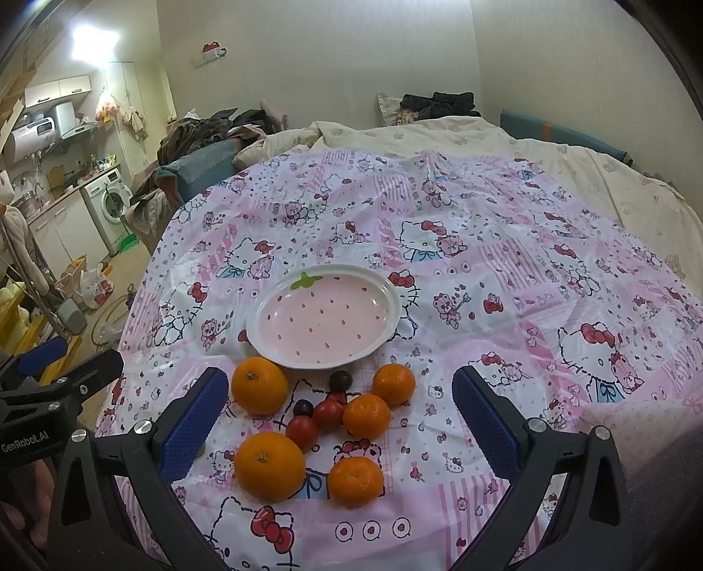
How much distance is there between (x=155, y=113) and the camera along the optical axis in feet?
7.304

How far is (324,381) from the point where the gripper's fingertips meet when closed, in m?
0.171

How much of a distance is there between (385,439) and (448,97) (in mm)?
1765

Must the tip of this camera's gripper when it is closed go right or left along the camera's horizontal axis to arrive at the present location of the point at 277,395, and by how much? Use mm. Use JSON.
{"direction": "left", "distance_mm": 64}

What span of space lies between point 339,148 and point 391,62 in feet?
3.308

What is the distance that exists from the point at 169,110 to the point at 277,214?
12.093 ft

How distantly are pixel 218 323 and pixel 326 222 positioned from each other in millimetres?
300

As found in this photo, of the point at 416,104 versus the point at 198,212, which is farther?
the point at 416,104

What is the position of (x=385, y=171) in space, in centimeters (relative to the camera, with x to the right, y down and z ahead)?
(11.4, -30.2, 62.5)

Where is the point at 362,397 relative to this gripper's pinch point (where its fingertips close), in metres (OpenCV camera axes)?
(0.019, 0.062, 0.111)

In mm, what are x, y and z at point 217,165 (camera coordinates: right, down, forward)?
(-382, -393, 714)

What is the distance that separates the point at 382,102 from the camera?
1353mm

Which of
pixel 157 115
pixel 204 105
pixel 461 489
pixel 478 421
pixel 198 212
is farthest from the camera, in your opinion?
pixel 157 115

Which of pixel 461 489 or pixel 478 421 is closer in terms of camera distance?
pixel 478 421

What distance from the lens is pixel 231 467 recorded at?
0.677ft

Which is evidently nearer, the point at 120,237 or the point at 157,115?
the point at 120,237

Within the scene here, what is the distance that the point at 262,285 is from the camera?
42.3 cm

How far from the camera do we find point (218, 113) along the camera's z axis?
107.3 centimetres

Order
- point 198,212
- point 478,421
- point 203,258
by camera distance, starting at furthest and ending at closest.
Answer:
point 198,212 → point 203,258 → point 478,421

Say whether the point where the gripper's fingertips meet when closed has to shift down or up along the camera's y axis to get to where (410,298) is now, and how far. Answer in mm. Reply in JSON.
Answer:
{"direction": "up", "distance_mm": 28}

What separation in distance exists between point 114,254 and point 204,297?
2.666 metres

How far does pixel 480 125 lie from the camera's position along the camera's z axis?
3.368ft

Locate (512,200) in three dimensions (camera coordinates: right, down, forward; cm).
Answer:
(41.6, -22.1, 53.3)

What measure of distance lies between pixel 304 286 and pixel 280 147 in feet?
2.569

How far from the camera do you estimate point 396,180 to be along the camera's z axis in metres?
0.604

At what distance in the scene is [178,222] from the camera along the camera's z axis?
1.734ft

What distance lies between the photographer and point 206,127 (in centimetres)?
81.7
